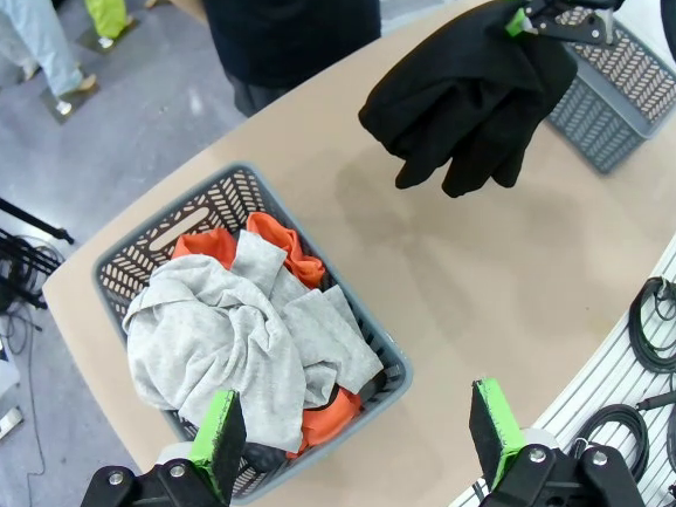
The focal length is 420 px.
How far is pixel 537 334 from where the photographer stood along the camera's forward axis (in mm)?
509

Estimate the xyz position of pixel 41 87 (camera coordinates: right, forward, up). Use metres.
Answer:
(-1.687, 1.868, 0.957)

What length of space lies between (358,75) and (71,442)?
1.56 meters

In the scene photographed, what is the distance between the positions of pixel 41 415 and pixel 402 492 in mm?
1545

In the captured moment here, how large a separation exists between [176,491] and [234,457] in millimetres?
37

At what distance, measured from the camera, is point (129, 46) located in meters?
1.92

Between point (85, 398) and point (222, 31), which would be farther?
point (85, 398)

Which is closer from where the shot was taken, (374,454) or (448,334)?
(374,454)

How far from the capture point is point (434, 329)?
51.6 cm

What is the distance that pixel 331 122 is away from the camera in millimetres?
622

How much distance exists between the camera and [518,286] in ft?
1.74

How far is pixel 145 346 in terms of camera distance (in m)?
0.35

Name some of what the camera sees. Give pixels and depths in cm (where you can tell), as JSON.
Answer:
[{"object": "sweatshirt", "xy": [230, 347], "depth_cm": 34.7}, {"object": "orange-red shirt", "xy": [289, 249]}, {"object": "hanging bottoms", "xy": [470, 100], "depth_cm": 31.0}]

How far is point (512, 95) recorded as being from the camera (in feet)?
1.03

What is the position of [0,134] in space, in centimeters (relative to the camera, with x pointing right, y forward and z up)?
(-189.2, 177.4, 68.3)

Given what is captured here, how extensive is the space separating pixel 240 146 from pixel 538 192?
0.45m

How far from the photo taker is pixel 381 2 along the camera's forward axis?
6.168ft

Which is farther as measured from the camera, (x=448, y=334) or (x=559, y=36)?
(x=448, y=334)
